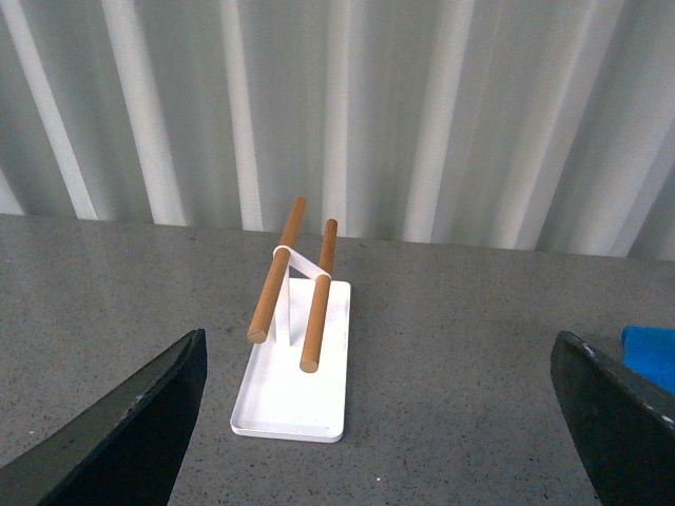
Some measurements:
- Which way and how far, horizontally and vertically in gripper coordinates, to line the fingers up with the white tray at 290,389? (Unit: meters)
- It's 0.056 m left and 0.262 m down.
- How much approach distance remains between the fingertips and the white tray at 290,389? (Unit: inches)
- Approx. 9.0 in.
